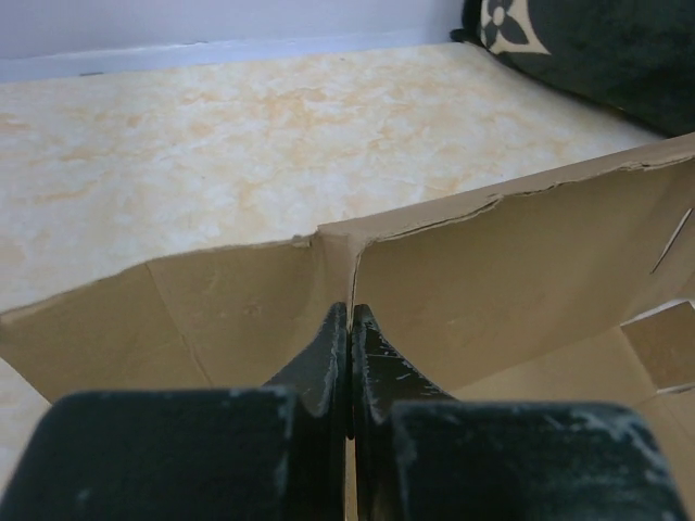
Nearer to camera: the spot at column 337, row 33, or the spot at column 48, row 369?
Options: the spot at column 48, row 369 | the spot at column 337, row 33
Answer: the spot at column 48, row 369
For the spot at column 493, row 361 and the spot at column 260, row 444, which is farther from the camera?
Options: the spot at column 260, row 444 | the spot at column 493, row 361
Answer: the spot at column 493, row 361
Report the point-to-point distance between the spot at column 264, row 435 and the spot at column 337, row 33.
Options: 288 millimeters | 620 millimeters
Answer: 620 millimeters
Does the spot at column 391, row 385 or the spot at column 264, row 435 sit farther from the camera?
Options: the spot at column 264, row 435 | the spot at column 391, row 385
Answer: the spot at column 391, row 385
